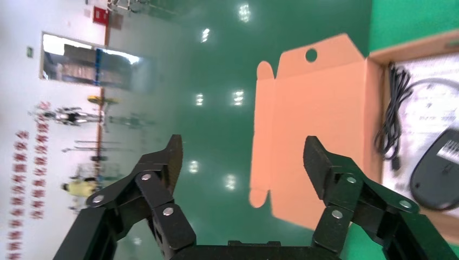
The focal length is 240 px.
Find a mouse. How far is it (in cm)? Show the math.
Location: (432, 179)
Edge pixels: (434, 142), (434, 209)
Size in the image = 209 - 142 = 67 px
True size ≈ 8.4 cm
Depth = focal length × true size / size in the image = 240 × 8.4 / 67 = 30.1 cm
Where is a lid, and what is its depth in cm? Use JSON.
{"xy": [319, 125], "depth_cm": 41.2}
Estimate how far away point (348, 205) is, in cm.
9.4
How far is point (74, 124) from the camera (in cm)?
314.5
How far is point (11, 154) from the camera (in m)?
2.836
